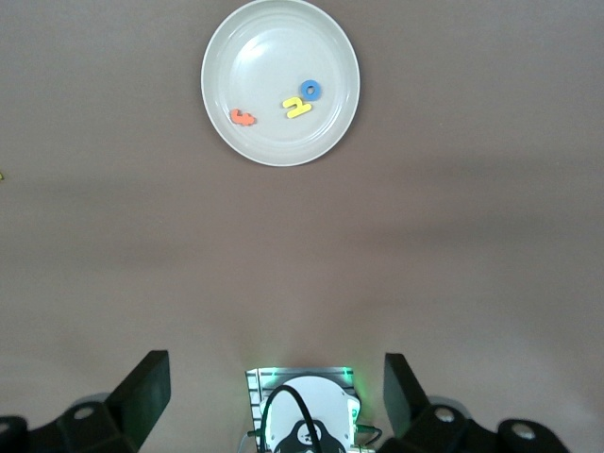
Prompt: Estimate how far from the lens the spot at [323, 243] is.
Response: The image puts the spot at [323, 243] at a depth of 56.6 cm.

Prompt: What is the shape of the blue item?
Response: The blue item is shaped like a ring, with a hole in its centre.

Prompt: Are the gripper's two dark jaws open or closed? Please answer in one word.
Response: Open

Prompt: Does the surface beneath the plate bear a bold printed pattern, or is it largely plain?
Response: The surface is largely plain, with only soft shadows and subtle variations in tone.

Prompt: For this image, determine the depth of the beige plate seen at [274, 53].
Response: The beige plate seen at [274, 53] appears at a camera distance of 45.9 cm.

